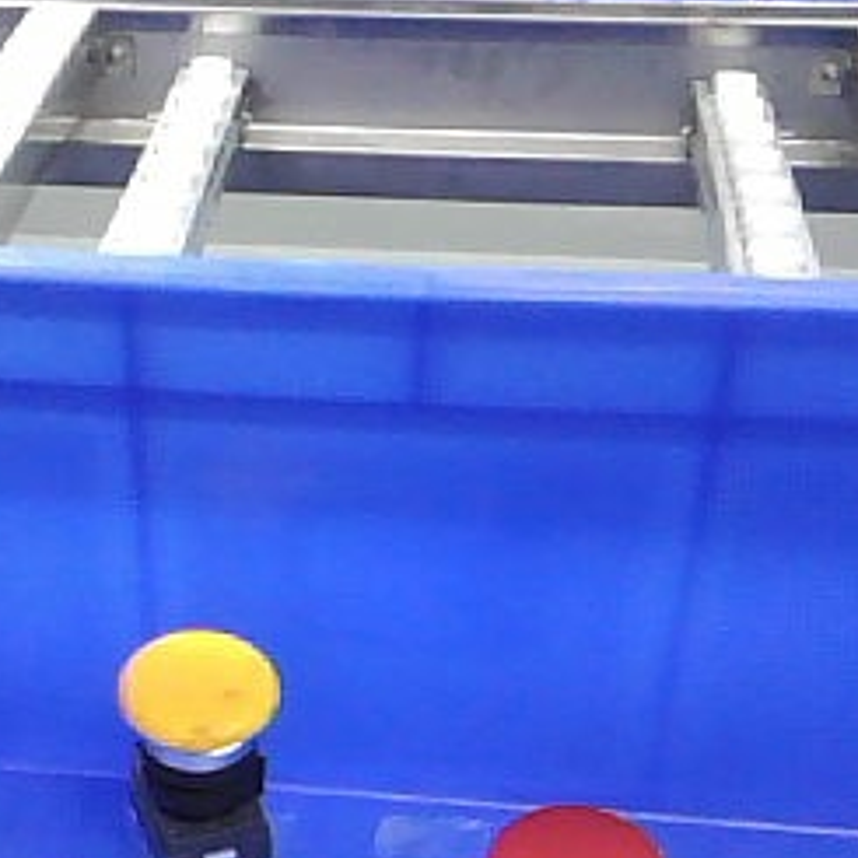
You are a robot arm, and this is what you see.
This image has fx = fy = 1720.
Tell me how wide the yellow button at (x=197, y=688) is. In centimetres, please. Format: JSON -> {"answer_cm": 3.8}
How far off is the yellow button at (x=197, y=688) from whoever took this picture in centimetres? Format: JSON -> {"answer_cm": 41.3}
